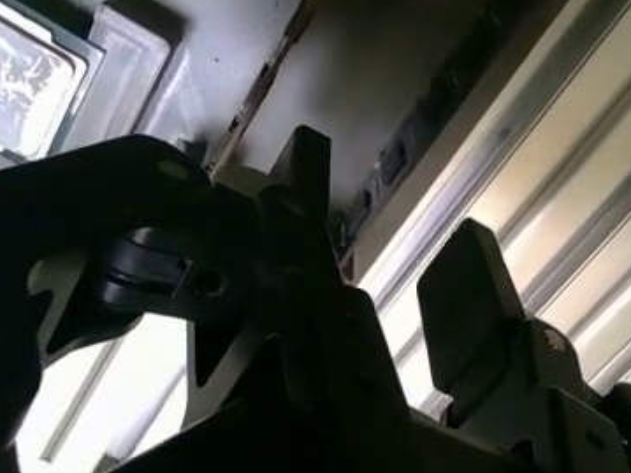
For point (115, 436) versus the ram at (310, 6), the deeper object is point (115, 436).
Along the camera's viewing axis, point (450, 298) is 139 millimetres out.
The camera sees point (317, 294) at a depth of 93 millimetres.
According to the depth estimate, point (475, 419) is 114 millimetres from the camera.
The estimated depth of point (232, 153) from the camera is 178 millimetres.
